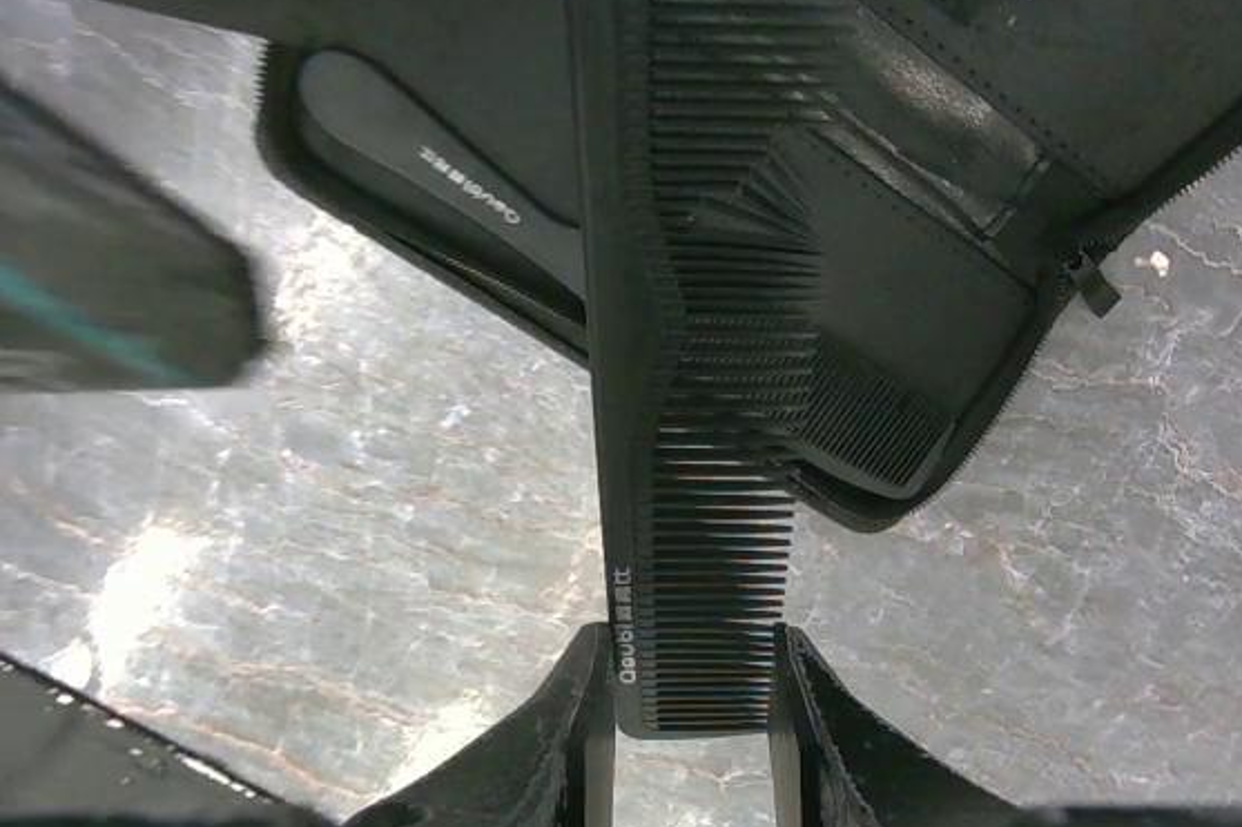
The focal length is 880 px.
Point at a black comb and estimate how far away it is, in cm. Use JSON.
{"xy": [701, 74], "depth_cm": 8.4}
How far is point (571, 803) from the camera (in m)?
0.081
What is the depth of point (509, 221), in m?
0.241
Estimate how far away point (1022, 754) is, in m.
0.339
